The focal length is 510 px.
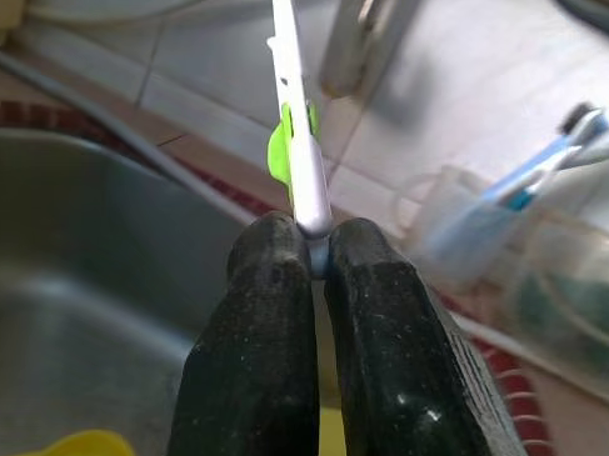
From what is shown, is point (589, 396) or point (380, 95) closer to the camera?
point (589, 396)

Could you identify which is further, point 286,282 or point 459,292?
point 459,292

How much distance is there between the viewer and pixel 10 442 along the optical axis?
0.316m

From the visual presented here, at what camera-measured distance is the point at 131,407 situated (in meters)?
0.372

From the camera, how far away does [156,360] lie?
40.9cm

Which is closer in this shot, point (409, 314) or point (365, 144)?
point (409, 314)

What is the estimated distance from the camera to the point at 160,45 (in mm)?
425

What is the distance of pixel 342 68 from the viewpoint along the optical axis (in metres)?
0.338

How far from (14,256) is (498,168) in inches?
15.20

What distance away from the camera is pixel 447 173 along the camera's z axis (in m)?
0.385

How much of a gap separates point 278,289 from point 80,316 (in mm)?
386

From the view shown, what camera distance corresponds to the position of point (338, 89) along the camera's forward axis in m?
0.345

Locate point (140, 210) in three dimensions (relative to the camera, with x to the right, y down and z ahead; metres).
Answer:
(-0.126, -0.013, 0.383)

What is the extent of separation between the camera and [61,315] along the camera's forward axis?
40.1 cm

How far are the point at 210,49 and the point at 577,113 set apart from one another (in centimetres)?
27.9

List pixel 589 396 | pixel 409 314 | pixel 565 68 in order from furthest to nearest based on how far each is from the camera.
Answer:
pixel 565 68
pixel 589 396
pixel 409 314

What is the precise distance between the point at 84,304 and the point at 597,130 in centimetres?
39.0

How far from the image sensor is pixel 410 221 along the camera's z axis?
1.352 ft

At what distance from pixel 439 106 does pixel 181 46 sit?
22.0 cm

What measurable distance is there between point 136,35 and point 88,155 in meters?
0.126

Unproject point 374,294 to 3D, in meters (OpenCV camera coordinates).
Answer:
(0.010, 0.009, 0.072)

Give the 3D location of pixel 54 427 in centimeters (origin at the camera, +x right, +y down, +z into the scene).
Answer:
(-16.8, 13.4, 33.6)

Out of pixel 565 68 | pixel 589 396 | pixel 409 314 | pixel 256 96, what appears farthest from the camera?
pixel 256 96
